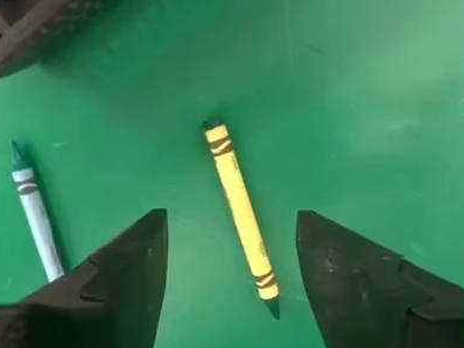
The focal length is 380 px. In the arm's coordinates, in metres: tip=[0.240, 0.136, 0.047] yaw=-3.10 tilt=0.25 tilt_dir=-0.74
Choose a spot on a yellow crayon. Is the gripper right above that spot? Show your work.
Yellow crayon: at (242, 216)
Where the gripper would land: (245, 186)
Error right in the image ≈ 0.000 m
Error up in the image ≈ -0.012 m
Image right, in the arm's axes = (cos(yaw), sin(yaw)) = (cos(-3.10), sin(-3.10)) = (-0.999, -0.042)
Image up, in the arm's axes = (-sin(yaw), cos(yaw)) = (0.042, -0.999)
Move = error right × image right + error up × image up = 0.000 × (-0.999, -0.042) + (-0.012) × (0.042, -0.999) = (-0.001, 0.012) m
New position = tip + move = (0.240, 0.136) + (-0.001, 0.012) = (0.239, 0.148) m
Distance to move = √((-0.001)² + 0.012²) = 0.012 m
Lined up (within 0.02 m)? 0.012 < 0.02, so yes
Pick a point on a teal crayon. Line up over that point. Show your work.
Teal crayon: at (34, 208)
Where the gripper would land: (245, 186)
Error right in the image ≈ -0.097 m
Error up in the image ≈ -0.015 m
Image right, in the arm's axes = (cos(yaw), sin(yaw)) = (cos(-3.10), sin(-3.10)) = (-0.999, -0.042)
Image up, in the arm's axes = (-sin(yaw), cos(yaw)) = (0.042, -0.999)
Move = error right × image right + error up × image up = -0.097 × (-0.999, -0.042) + (-0.015) × (0.042, -0.999) = (0.096, 0.019) m
New position = tip + move = (0.240, 0.136) + (0.096, 0.019) = (0.336, 0.155) m
Distance to move = √(0.096² + 0.019²) = 0.098 m
Lined up before the move (within 0.02 m)? 0.098 ≥ 0.02, so no
